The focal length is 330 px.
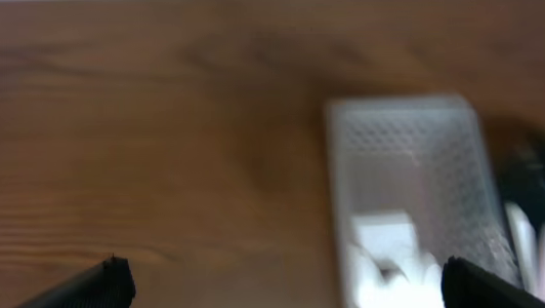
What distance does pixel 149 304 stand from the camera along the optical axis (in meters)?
0.336

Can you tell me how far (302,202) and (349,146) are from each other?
0.081 m

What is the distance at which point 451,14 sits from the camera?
0.454 metres

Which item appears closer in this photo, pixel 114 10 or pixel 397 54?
pixel 397 54

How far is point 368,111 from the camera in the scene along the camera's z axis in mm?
301

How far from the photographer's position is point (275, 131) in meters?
0.399

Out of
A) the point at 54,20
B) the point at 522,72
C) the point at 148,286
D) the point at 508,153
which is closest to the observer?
the point at 148,286

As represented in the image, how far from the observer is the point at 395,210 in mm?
361

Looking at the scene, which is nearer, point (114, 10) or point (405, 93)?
point (405, 93)

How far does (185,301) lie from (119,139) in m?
0.201

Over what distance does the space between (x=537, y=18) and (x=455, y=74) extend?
0.526 feet

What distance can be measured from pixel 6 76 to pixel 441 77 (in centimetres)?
55.5

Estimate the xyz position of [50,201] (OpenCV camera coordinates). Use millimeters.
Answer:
(-247, 53, 375)

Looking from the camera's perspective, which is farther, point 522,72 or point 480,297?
point 522,72

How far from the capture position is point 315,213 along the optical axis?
0.364 meters

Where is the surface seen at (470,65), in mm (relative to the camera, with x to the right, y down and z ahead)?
(259, -116, 425)

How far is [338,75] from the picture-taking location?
42.4cm

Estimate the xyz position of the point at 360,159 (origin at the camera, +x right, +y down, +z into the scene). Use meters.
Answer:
(0.101, 0.007, 0.379)

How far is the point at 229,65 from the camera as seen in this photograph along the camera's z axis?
43.2 cm

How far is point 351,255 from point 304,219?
0.203 ft

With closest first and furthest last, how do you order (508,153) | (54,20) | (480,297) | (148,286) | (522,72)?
(480,297), (148,286), (508,153), (522,72), (54,20)

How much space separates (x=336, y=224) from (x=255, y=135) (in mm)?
139

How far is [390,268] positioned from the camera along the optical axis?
340mm
